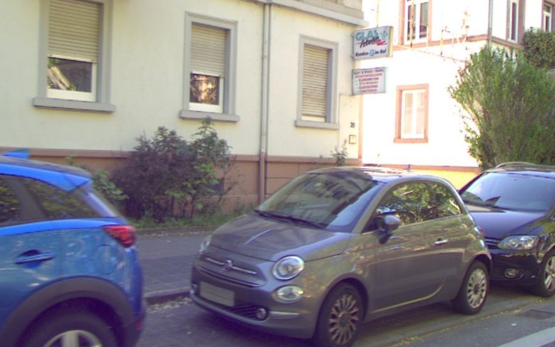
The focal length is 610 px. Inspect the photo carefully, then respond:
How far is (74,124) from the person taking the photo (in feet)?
33.8

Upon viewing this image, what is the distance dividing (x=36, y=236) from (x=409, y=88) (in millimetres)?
19799

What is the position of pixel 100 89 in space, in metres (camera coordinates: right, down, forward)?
(-3.13, -1.41, 10.62)

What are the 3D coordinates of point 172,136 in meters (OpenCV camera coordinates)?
(-1.87, -0.63, 10.75)

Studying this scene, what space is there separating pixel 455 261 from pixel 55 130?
678cm

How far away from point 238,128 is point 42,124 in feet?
13.9

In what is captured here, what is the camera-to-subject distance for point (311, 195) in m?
6.05

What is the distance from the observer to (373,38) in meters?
14.7

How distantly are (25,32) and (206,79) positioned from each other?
4.97 meters

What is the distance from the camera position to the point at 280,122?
13452mm

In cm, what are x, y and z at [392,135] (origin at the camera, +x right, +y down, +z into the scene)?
(412, -132, 2239)

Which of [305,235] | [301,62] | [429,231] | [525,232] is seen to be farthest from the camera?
[301,62]

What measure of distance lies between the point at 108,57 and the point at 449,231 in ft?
22.7

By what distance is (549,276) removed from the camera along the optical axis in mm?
7972

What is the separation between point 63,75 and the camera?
1532 centimetres

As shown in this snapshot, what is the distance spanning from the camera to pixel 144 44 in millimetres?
11156

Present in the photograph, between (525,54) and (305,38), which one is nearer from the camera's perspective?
(305,38)

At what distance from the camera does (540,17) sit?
22.3m

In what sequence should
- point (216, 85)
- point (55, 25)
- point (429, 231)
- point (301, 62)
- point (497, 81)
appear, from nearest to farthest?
point (429, 231) < point (55, 25) < point (216, 85) < point (301, 62) < point (497, 81)

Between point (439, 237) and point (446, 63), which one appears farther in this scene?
point (446, 63)

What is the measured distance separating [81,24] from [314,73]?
230 inches

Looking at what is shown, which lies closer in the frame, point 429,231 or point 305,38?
point 429,231

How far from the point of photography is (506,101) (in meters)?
18.7
